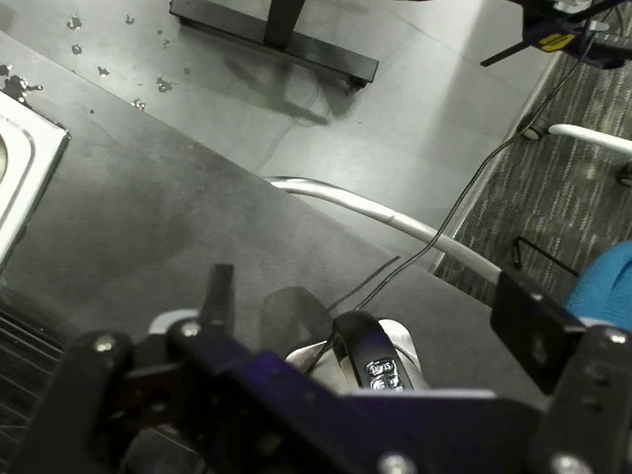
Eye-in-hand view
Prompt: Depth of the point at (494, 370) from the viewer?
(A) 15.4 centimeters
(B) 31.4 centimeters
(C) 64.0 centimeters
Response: C

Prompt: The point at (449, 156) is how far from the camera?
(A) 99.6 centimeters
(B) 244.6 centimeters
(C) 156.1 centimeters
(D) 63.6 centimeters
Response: C

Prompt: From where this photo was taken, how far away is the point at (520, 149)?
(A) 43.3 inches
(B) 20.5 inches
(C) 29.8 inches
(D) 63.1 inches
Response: D

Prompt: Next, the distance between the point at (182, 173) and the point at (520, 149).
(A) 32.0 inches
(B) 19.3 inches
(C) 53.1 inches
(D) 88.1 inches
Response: C

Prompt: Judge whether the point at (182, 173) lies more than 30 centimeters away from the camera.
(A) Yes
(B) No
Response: A

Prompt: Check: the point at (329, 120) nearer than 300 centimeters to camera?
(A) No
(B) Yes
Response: B

